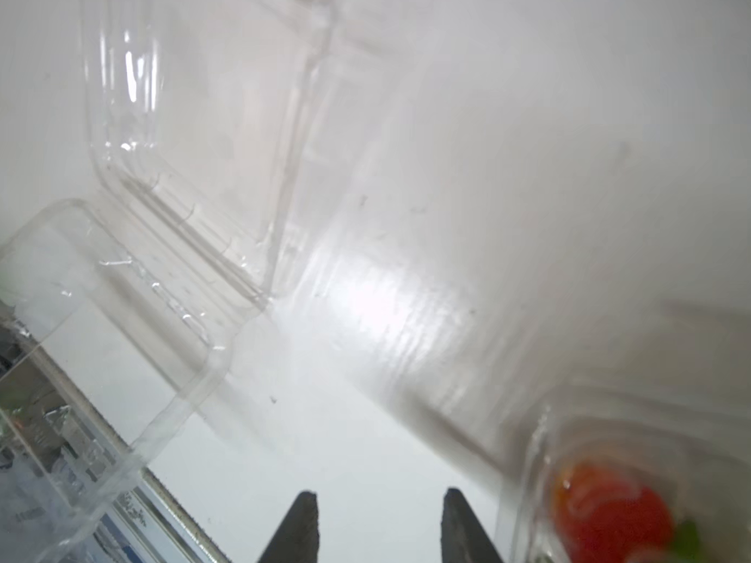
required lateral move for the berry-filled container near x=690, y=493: Right.
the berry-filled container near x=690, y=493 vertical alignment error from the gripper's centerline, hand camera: Up by 1.0 centimetres.
